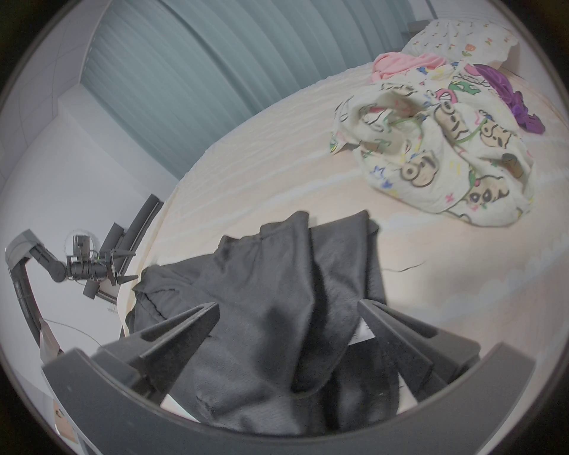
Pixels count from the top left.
In this picture, how far from the camera is the spot at pixel column 251, row 198?

257 mm

What is the distance between the spot at pixel column 251, row 198 and the spot at pixel column 252, row 110, measured point to point?

1432 mm

how far away is the spot at pixel column 355, row 109 from the camera in this shot

126 mm

Is the spot at pixel column 252, row 110 nearer than 700 mm to the camera or not? Reply YES or NO.

NO

Work out how far the spot at pixel column 166, row 141 is from the camera's viewpoint.

1547 mm

What's the camera depth reading for the spot at pixel column 233, row 181?

356 mm

The spot at pixel column 363, row 115 — depth?

127 mm

If I'm looking through this camera, how far away is the spot at pixel column 197, row 125?

1379 mm

